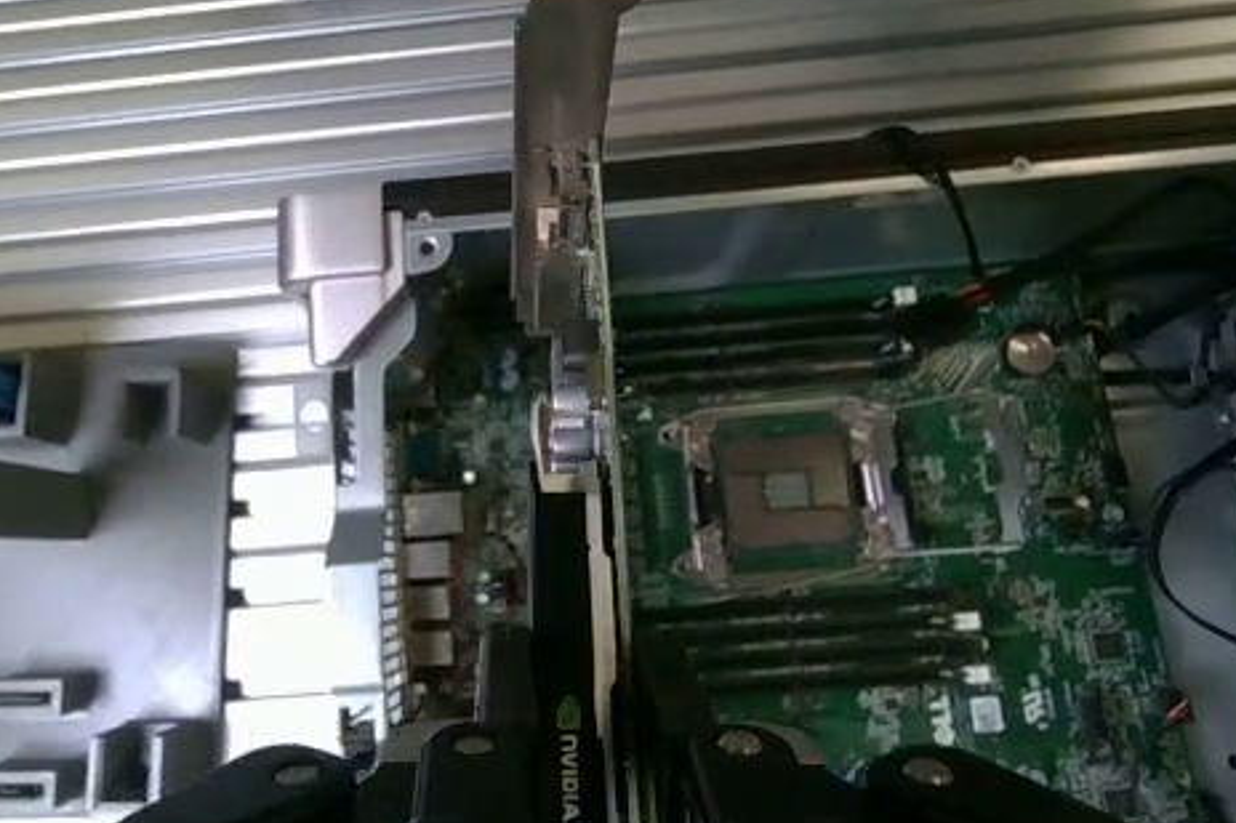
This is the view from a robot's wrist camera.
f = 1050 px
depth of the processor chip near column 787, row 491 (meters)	0.447
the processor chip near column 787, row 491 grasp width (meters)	0.055
